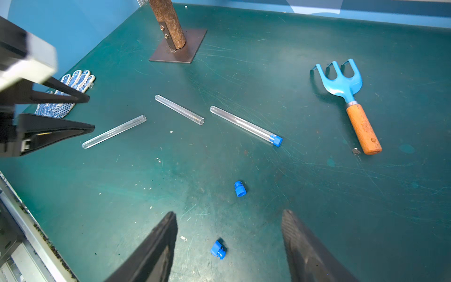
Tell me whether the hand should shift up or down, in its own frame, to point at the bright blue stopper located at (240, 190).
down

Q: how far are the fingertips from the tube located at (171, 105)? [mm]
336

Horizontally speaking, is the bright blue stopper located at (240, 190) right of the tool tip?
Yes.

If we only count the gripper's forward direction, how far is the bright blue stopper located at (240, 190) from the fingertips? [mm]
129

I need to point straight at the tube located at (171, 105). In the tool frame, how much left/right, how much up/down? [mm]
left 135, then down 29

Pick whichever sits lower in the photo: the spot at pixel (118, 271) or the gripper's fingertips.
The spot at pixel (118, 271).

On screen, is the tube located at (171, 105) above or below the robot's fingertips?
Above.

